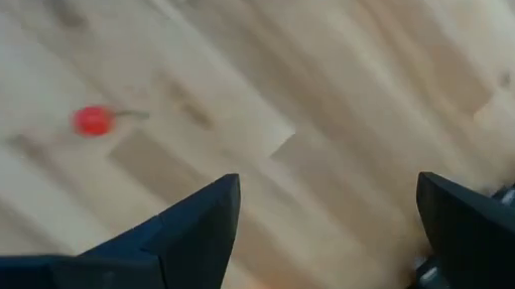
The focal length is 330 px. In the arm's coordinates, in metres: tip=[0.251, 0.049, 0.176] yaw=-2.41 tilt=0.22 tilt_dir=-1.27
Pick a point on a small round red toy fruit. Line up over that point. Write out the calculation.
Small round red toy fruit: pixel (95, 116)
Going straight down, the gripper lands at: (292, 118)
Error right in the image: about -0.169 m
Error up in the image: about 0.004 m
Image right, in the arm's axes = (cos(yaw), sin(yaw)) = (cos(-2.41), sin(-2.41)) = (-0.744, -0.668)
Image up, in the arm's axes = (-sin(yaw), cos(yaw)) = (0.668, -0.744)
Move = error right * image right + error up * image up = -0.169 * (-0.744, -0.668) + 0.004 * (0.668, -0.744) = (0.128, 0.110) m
New position = tip + move = (0.251, 0.049) + (0.128, 0.110) = (0.379, 0.159) m
Distance to move = sqrt(0.128^2 + 0.110^2) = 0.169 m
Lined up already (within 0.02 m)? 0.169 >= 0.02, so no
